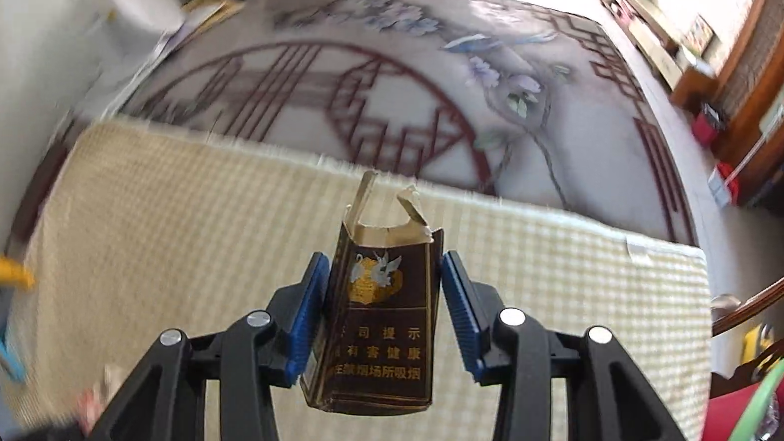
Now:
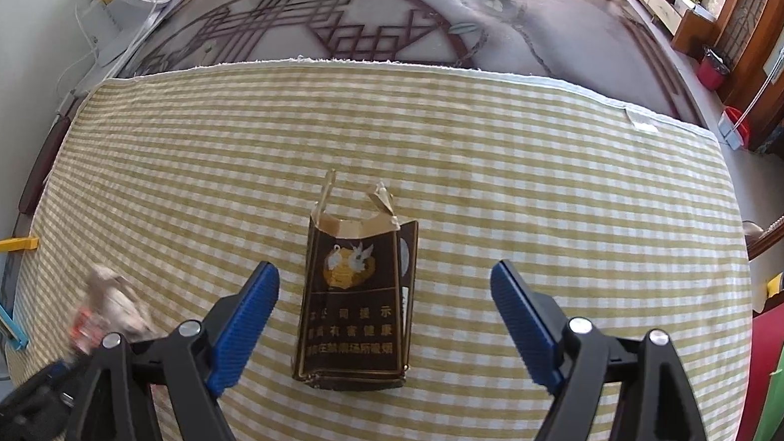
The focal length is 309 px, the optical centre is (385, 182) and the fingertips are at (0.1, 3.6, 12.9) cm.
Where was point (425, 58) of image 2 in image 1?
[450, 179]
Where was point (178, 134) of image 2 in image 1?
[190, 219]
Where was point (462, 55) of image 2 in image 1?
[486, 179]
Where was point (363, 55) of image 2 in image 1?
[387, 166]
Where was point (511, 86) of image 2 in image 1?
[529, 222]
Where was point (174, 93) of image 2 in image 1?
[182, 162]
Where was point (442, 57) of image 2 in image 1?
[466, 179]
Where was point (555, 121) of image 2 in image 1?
[562, 261]
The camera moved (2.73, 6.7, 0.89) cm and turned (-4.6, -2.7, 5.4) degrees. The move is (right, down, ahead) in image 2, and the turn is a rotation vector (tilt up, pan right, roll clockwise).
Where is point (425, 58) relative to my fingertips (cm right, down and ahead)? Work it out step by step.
Same point in image 1: (450, 179)
Lens distortion: too large to triangulate
Depth by eye ≈ 21.4 cm
Right of the camera ≈ 3.0 cm
Down from the camera ≈ -9.2 cm
Offset = (right, down, depth) - fingertips = (3.0, -9.2, 21.4) - (0.1, 3.6, 12.9) = (2.9, -12.8, 8.5) cm
If I closed now, would that point be between the fingertips? no
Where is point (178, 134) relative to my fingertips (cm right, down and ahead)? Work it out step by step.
Same point in image 1: (190, 219)
Lens distortion: too large to triangulate
Depth by eye ≈ 20.8 cm
Right of the camera ≈ -16.9 cm
Down from the camera ≈ -3.9 cm
Offset = (right, down, depth) - fingertips = (-16.9, -3.9, 20.8) - (0.1, 3.6, 12.9) = (-17.0, -7.5, 7.9) cm
If I closed now, would that point be between the fingertips? no
